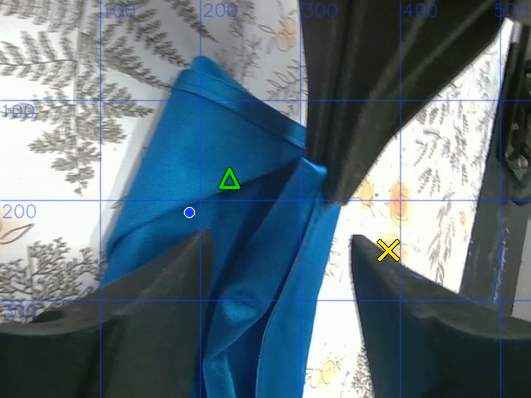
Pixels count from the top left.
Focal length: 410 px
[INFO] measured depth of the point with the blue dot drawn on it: 6 in
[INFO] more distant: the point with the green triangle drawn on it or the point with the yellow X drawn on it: the point with the yellow X drawn on it
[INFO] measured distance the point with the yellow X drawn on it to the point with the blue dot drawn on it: 6 in
